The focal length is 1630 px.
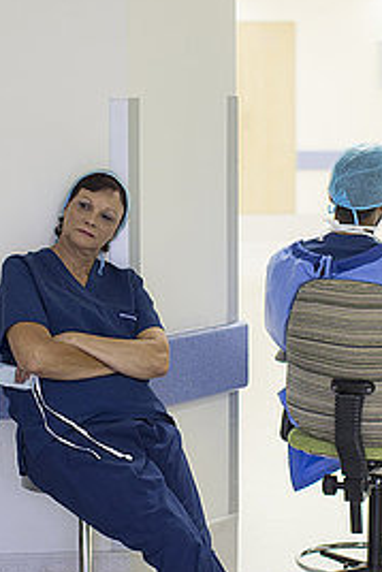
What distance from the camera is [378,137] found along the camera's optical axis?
17.4m

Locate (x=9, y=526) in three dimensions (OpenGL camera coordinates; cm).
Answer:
(-48, -64, -429)

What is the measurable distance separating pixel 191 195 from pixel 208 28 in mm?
455

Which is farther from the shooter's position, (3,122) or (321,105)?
(321,105)

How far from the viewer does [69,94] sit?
4189 millimetres

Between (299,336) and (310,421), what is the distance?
23 cm

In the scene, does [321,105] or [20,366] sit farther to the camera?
[321,105]

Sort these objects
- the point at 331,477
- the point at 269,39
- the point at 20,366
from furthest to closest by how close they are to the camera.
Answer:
the point at 269,39 > the point at 331,477 > the point at 20,366

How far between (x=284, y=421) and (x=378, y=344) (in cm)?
47

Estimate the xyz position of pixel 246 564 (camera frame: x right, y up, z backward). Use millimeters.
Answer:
(176, -882, -5123)

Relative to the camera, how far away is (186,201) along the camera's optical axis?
442 cm

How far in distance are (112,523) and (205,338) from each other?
88 centimetres

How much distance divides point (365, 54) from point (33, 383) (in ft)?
46.4

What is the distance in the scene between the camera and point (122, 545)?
4.08 m

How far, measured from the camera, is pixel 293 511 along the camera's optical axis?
18.9ft

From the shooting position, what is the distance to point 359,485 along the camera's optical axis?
4.29 meters

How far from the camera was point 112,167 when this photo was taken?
4.22m

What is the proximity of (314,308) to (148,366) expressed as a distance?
1.79 feet

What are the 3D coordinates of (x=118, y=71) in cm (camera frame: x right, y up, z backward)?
(-19, 55, -419)

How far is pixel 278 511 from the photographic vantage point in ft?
18.9

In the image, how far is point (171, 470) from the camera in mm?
3933

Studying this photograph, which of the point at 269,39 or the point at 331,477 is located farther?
the point at 269,39

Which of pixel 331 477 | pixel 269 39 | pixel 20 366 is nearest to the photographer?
pixel 20 366
